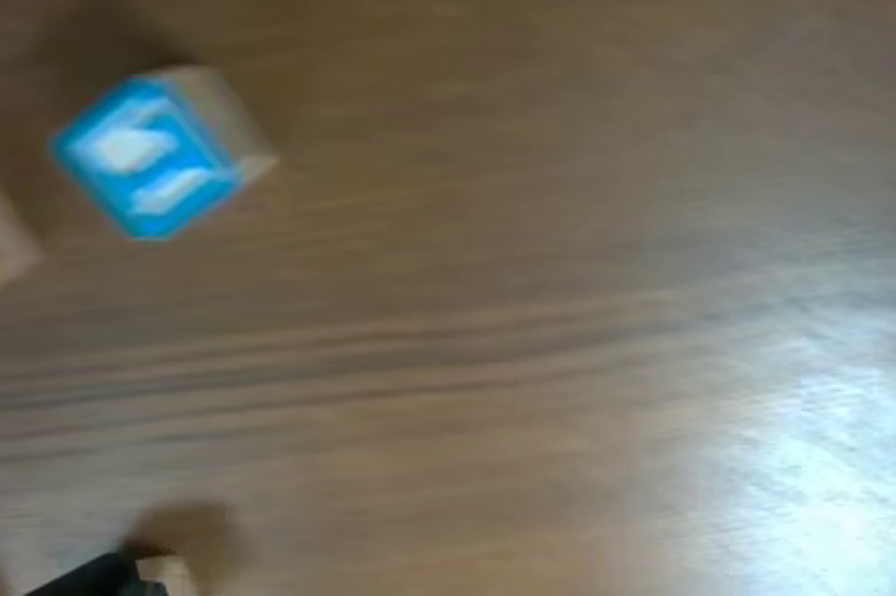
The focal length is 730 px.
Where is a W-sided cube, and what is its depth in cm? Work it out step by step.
Position in the image: (165, 151)
Endpoints: (97, 200), (232, 99)
Span in pixels = √((232 - 97)² + (200 - 99)²) = 169 px
Actual span ≈ 4.3 cm
Distance from the camera = focal length · actual span / span in pixels = 730 · 4.3 / 169 = 18.6 cm
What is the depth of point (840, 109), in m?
0.20
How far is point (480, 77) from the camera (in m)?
0.20
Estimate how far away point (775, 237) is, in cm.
22.0
